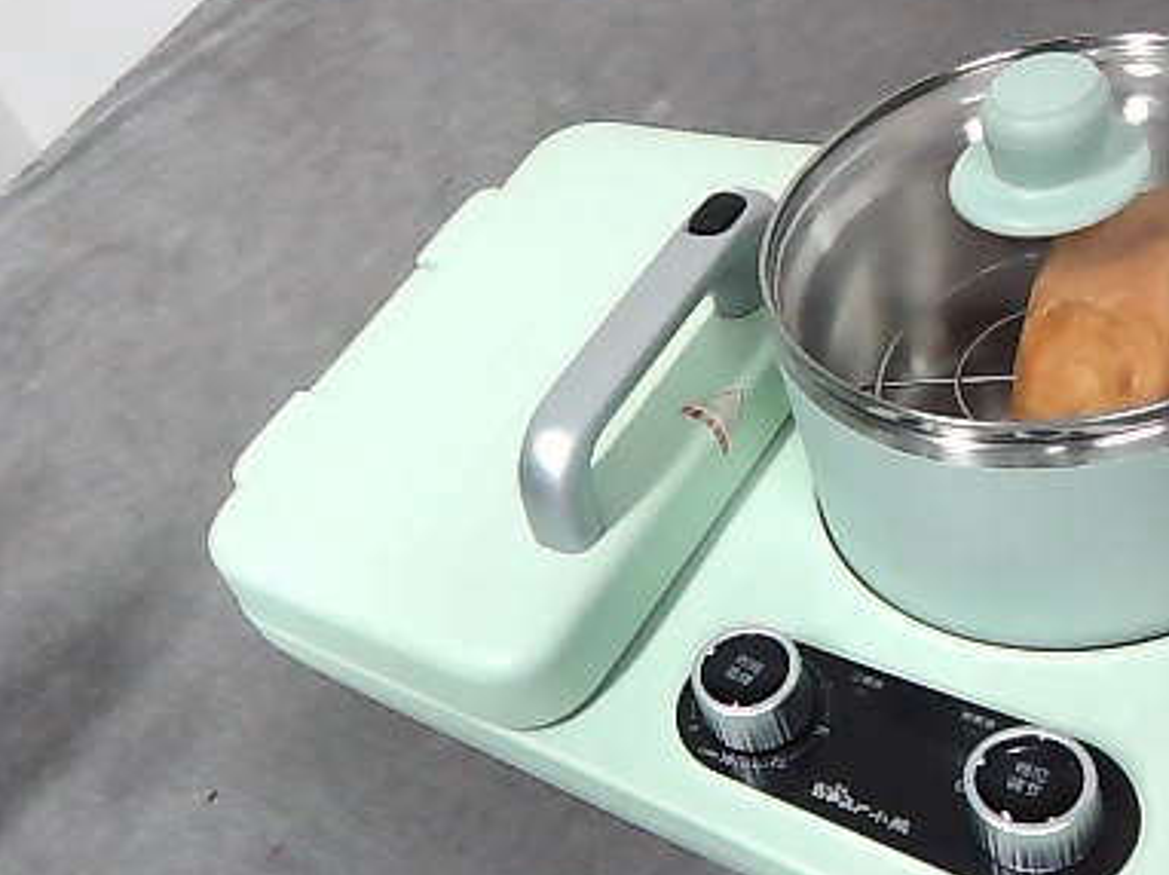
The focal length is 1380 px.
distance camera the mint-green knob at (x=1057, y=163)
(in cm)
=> Around 34.6 cm.
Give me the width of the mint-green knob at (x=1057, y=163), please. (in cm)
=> About 4.4 cm, judging by the image.
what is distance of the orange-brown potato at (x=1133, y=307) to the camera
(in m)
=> I'd estimate 0.360 m.
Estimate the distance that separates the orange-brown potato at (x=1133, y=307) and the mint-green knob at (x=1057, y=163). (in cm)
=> The distance is about 4.3 cm.
